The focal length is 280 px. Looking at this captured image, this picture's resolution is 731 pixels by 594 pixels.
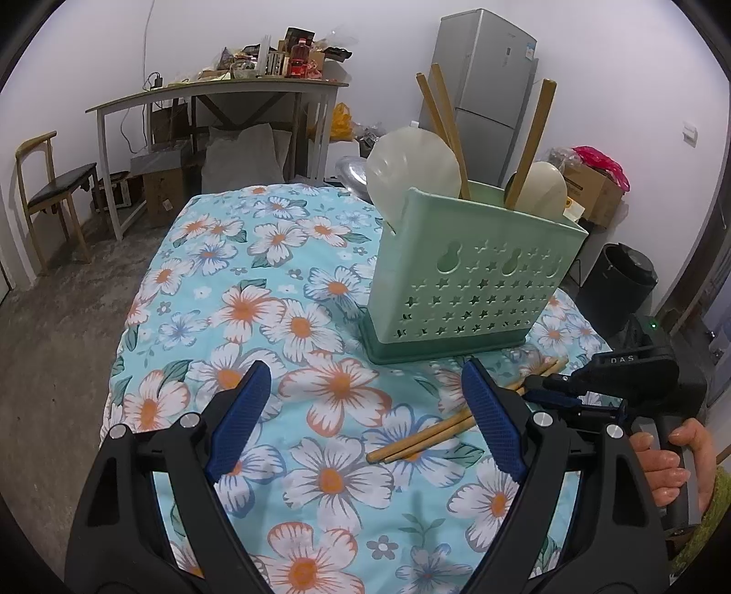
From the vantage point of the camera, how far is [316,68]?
1.442 m

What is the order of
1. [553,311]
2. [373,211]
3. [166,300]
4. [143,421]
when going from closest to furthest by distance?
[143,421] < [166,300] < [553,311] < [373,211]

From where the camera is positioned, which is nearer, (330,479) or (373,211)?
(330,479)

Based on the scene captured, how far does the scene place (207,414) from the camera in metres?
0.071

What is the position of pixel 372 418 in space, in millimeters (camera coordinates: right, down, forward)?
(4, 87, 179)

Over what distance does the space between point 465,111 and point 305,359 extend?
208.1cm

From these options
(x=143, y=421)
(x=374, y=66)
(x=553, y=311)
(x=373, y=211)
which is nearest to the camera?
(x=143, y=421)

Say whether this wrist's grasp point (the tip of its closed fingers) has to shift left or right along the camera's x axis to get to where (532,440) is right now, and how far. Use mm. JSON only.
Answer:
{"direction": "right", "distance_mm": 48}

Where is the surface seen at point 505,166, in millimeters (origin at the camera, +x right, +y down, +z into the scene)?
(1171, -1051, 1990)

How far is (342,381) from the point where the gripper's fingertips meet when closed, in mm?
62

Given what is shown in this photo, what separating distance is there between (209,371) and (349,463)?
0.361 ft

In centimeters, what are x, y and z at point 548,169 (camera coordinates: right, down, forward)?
(14.2, -9.5, 17.0)

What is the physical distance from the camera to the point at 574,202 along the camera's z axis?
1.145m

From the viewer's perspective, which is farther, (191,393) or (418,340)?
(418,340)

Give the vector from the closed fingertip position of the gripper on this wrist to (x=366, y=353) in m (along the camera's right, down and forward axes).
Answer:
(0.000, 0.017, 0.101)

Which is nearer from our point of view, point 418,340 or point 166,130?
point 418,340

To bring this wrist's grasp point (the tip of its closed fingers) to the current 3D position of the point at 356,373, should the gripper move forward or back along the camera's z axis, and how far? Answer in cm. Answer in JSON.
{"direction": "forward", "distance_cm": 5.9}

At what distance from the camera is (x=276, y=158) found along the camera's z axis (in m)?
1.491

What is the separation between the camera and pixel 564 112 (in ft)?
4.379

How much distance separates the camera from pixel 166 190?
1089 mm

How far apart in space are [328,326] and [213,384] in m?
0.104

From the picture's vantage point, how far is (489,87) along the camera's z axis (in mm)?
1489

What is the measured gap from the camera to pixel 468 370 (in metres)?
0.106

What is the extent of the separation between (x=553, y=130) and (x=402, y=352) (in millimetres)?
2241

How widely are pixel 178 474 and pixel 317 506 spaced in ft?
0.382

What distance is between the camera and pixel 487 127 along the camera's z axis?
1.715m

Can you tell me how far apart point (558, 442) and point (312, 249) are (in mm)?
286
